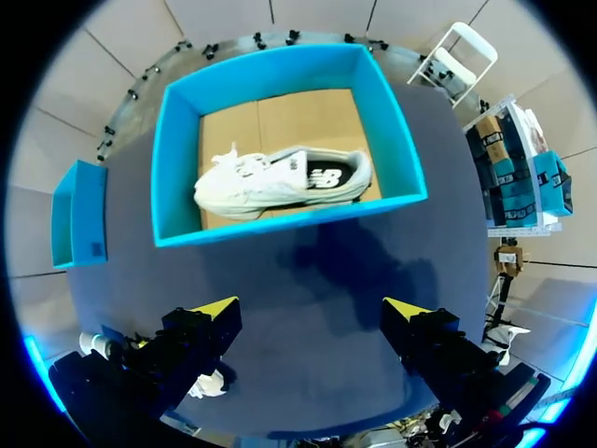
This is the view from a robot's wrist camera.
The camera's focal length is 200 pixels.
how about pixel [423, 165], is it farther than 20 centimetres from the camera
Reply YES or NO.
YES.
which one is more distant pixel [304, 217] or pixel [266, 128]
pixel [266, 128]
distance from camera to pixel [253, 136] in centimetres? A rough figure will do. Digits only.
35
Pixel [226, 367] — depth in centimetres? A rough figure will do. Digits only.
34
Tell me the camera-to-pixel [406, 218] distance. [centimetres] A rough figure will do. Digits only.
36
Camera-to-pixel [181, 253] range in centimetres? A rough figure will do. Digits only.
35
